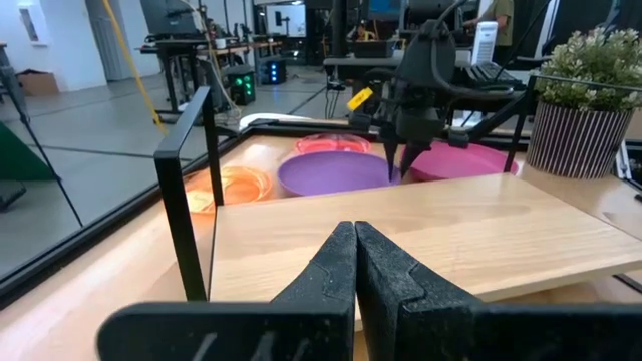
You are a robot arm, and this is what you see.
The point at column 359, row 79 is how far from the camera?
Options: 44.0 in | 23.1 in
44.0 in
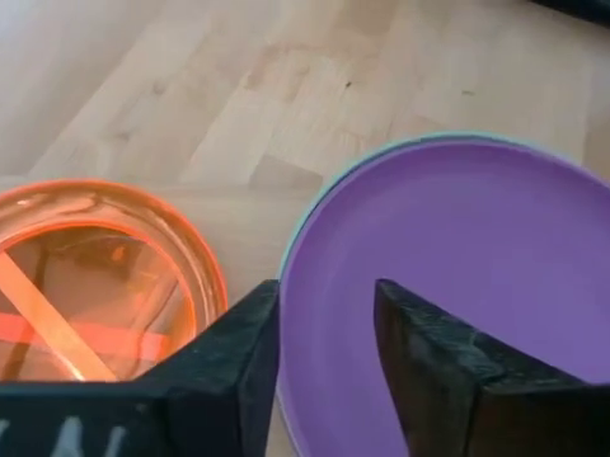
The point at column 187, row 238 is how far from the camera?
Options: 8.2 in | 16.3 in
8.2 in
